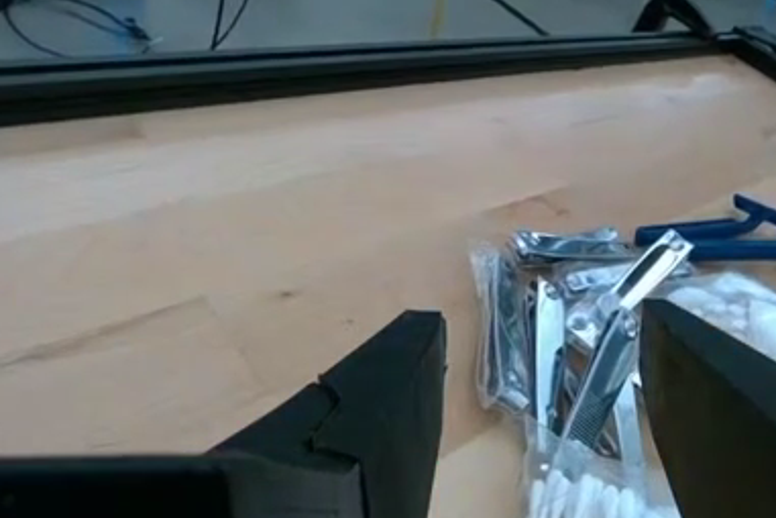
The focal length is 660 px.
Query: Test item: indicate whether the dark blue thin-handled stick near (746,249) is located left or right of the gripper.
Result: right
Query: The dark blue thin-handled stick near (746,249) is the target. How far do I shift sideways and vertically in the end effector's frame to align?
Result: 13.9 cm right, then 9.3 cm down
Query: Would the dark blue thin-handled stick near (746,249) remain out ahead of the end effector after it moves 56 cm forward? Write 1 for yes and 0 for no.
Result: 0
